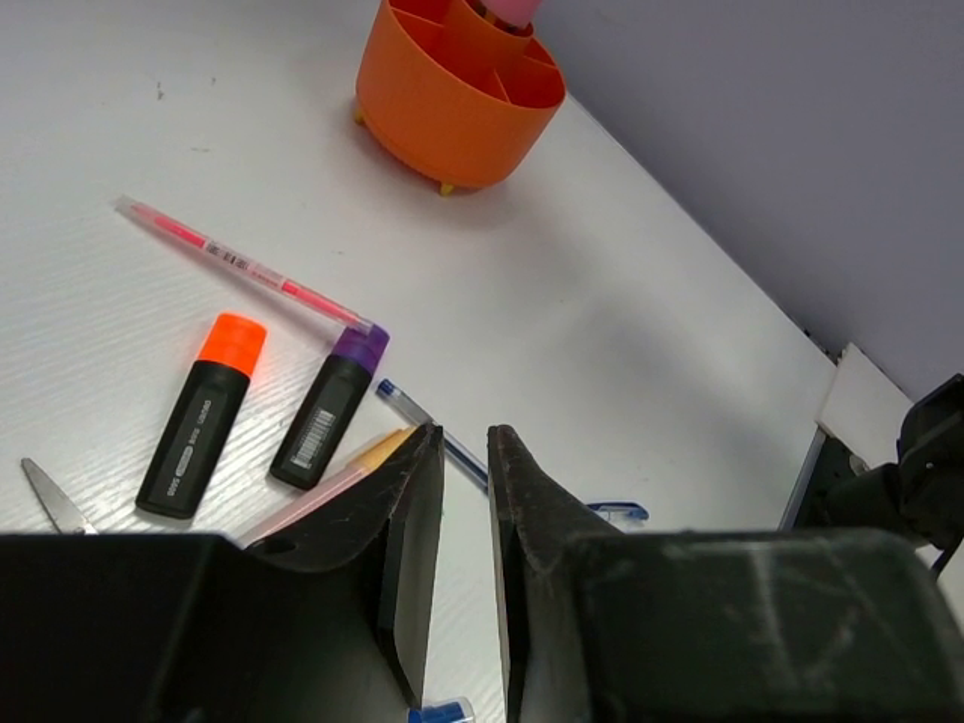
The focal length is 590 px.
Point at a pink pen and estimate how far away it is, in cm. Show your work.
Position in the image: (139, 211)
Edge pixels: (116, 201), (370, 327)
Apparent size = sqrt((370 - 116)^2 + (327 - 201)^2) = 284 px
Physical size: about 15.5 cm
Depth = focal length * physical size / apparent size = 590 * 15.5 / 284 = 32.2 cm
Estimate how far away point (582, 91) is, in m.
0.747
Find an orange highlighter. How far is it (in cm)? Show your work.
Position in the image: (216, 387)
Edge pixels: (175, 406), (230, 428)
Apparent size = sqrt((230 - 175)^2 + (428 - 406)^2) = 59 px
Physical size: about 2.5 cm
Depth = focal length * physical size / apparent size = 590 * 2.5 / 59 = 25.0 cm
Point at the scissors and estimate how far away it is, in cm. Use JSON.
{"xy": [62, 511], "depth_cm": 23.1}
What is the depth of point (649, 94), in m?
0.700
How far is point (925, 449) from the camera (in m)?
0.385
